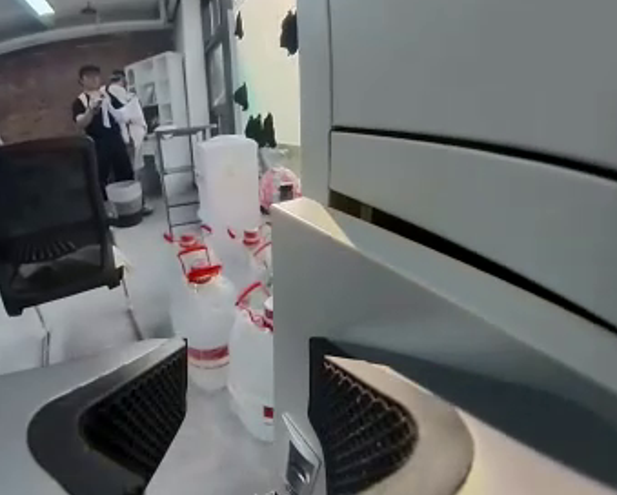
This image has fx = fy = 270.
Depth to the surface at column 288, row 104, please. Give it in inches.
Estimated at 63.3 in.
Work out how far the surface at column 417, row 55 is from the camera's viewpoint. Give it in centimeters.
The camera is 7.8 cm from the surface at column 417, row 55.
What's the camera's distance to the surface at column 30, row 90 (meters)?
It's 2.181 m away.
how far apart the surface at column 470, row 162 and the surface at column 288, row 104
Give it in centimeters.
approx 177.3 cm
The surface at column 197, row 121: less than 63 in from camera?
Nope.
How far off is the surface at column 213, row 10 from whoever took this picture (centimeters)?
That's 219.2 cm.
